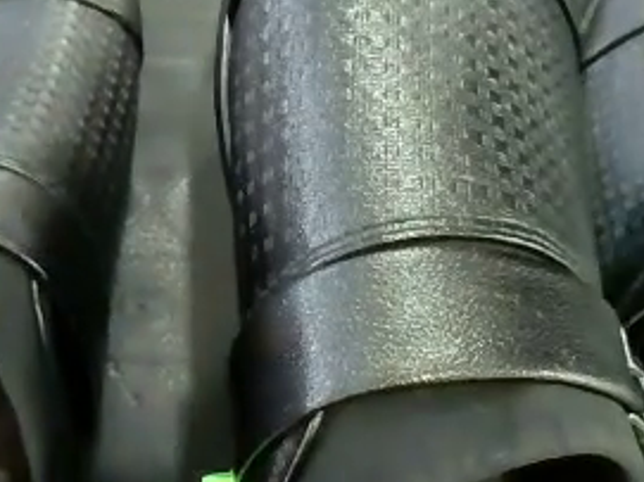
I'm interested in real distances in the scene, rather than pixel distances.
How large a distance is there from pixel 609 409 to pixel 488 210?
0.033 metres

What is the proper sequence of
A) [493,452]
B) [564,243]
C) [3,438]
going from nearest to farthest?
[493,452], [564,243], [3,438]

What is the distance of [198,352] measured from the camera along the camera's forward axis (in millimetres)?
244

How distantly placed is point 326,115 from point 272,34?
21mm

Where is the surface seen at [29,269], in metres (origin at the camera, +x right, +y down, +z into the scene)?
(-0.056, 0.005, 0.159)

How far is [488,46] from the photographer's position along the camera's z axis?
5.39 inches

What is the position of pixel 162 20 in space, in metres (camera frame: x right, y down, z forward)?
(-0.048, -0.068, 0.255)

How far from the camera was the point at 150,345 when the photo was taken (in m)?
0.242

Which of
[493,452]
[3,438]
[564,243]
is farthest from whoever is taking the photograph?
[3,438]

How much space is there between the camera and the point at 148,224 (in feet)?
0.806

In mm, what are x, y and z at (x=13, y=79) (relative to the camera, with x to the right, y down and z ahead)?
(-75, -41, 200)

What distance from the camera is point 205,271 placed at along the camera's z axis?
0.247 meters

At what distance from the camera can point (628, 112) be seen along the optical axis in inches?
9.80

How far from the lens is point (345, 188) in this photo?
12.6 cm

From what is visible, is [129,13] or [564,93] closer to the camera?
[564,93]

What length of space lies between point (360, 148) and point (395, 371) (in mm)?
36

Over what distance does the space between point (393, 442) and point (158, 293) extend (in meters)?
0.150

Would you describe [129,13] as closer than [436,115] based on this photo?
No

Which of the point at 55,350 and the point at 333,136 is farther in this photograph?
the point at 55,350

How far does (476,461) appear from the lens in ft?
0.338

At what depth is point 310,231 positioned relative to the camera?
125mm
